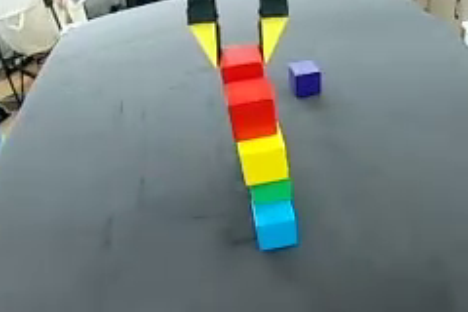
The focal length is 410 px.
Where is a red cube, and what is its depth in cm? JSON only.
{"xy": [252, 100], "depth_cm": 25.9}
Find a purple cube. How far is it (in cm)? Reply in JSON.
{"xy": [305, 75], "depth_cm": 44.8}
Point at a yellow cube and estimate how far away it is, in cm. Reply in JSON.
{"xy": [266, 164], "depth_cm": 27.7}
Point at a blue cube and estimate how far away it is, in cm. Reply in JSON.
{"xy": [273, 217], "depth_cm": 30.8}
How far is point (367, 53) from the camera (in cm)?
53.6
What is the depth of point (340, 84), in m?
0.483
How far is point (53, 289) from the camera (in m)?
0.310
